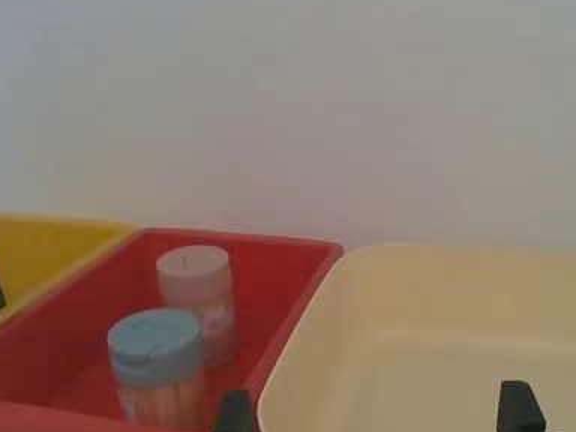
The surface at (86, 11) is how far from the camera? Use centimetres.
About 53.5 cm from the camera.
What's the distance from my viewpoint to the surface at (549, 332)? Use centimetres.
I'd estimate 42.3 cm.
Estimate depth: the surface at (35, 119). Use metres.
The depth is 0.591 m.
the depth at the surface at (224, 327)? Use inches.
It's about 16.4 in away.
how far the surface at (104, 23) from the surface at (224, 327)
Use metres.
0.290 m
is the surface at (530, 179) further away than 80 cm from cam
No
